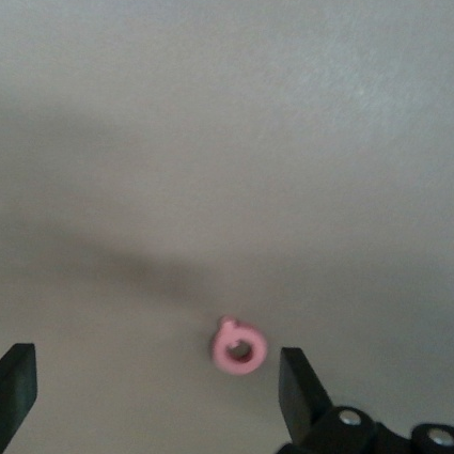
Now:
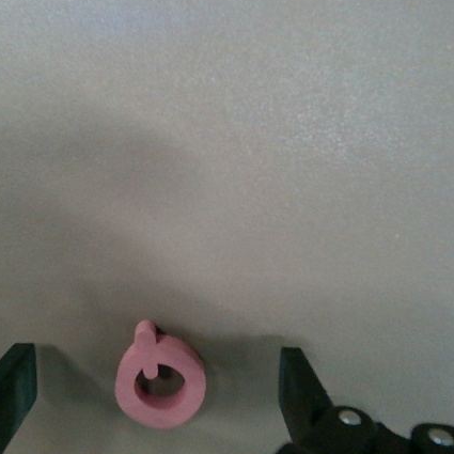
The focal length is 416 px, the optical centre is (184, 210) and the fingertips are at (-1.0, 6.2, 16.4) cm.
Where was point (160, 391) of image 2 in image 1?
[239, 354]
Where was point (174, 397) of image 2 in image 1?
[244, 358]
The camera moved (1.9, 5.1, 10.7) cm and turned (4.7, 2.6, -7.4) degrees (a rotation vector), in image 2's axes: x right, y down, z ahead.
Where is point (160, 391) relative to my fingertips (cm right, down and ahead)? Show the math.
Match in image 1: (239, 354)
Lens distortion: small
Without the rotation = (239, 354) rotated by (-4.7, -2.6, 7.4) degrees = (200, 398)
Disparity in x = 200 - 160 = 40 px
Pixels from centre = 200 - 184 = 16 px
Depth = (focal length · move right - pixels from centre · move ahead) / disparity = (416 · 1.9 - 16 · 10.7) / 40 = (790.4 - 171.2) / 40 = 619.2 / 40 = 15.5 cm
Right of the camera = (x - centre x) · depth / focal length = (160 - 184) · 15.5 / 416 = -0.9 cm
Down from the camera = (y - centre y) · depth / focal length = (391 - 210) · 15.5 / 416 = 6.7 cm
Offset = (right, down, depth) - fingertips = (-0.9, 6.7, 15.5) - (-1.0, 6.2, 16.4) = (0.1, 0.5, -0.9) cm
Between the fingers? yes
